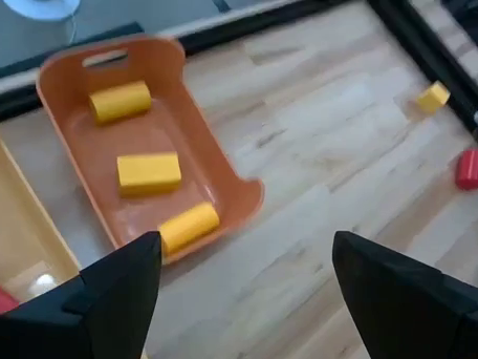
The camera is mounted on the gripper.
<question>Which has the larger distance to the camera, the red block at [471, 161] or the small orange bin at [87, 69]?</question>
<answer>the red block</answer>
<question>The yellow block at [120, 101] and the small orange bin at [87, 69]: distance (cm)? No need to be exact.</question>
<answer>4 centimetres</answer>
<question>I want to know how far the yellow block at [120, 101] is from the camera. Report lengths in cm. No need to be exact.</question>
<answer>35 centimetres</answer>
